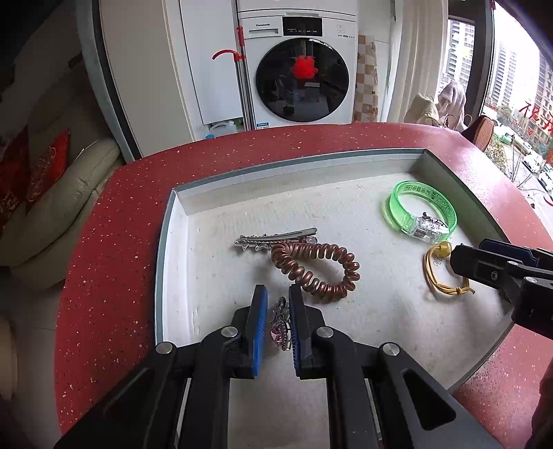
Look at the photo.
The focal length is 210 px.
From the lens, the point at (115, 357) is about 11 cm away.
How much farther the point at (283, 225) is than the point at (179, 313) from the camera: 5 cm.
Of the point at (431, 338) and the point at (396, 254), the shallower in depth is the point at (431, 338).
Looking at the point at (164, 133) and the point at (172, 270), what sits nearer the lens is the point at (172, 270).
